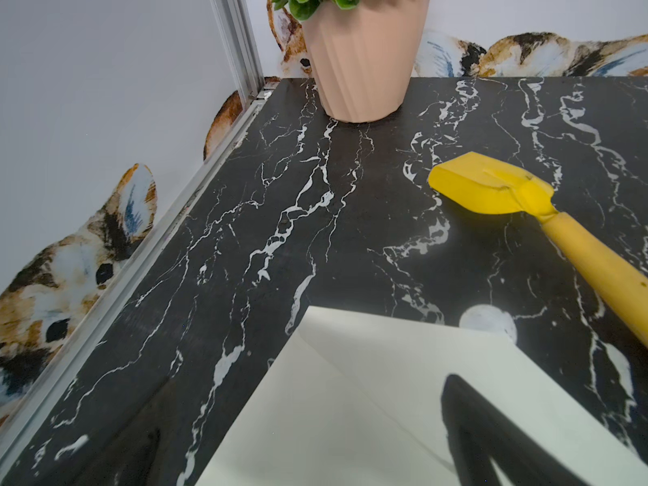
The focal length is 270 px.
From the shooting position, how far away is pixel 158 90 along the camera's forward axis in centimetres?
31.1

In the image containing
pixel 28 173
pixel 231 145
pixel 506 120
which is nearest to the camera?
pixel 28 173

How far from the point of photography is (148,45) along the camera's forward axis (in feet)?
0.953

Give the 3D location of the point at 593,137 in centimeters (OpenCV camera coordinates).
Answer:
(26.2, -9.7, 27.6)

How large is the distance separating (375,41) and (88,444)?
310 millimetres

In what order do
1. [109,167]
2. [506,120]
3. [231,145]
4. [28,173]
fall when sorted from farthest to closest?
[231,145]
[506,120]
[109,167]
[28,173]

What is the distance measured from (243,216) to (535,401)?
0.822ft

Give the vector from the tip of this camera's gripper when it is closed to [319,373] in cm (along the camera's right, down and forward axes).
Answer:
(0.1, 3.0, 8.0)

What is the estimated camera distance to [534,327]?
18.2 centimetres

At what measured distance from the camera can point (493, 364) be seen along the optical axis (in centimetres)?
17.2

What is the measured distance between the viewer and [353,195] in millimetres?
268

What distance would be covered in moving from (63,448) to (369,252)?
24.2cm

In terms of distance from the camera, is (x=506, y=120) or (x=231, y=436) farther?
(x=506, y=120)

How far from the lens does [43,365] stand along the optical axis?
240 mm

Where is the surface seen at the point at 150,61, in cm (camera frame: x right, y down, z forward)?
(-19.8, -19.4, 29.6)

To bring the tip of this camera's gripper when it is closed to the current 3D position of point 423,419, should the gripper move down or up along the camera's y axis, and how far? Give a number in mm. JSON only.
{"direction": "down", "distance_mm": 45}

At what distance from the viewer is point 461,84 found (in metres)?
0.360

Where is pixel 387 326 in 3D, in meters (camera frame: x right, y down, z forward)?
(0.043, 0.054, 0.191)

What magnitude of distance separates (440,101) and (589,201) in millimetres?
187

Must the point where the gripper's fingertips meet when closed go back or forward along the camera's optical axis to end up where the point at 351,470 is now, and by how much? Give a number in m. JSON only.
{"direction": "forward", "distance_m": 0.053}

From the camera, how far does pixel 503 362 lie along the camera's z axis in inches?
6.76

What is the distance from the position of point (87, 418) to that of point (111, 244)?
170 millimetres

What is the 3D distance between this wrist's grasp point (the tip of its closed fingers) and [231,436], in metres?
0.100

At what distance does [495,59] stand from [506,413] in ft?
1.329

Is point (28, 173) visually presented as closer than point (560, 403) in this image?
No

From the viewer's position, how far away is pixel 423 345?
182mm

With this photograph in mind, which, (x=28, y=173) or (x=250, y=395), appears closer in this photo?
(x=250, y=395)
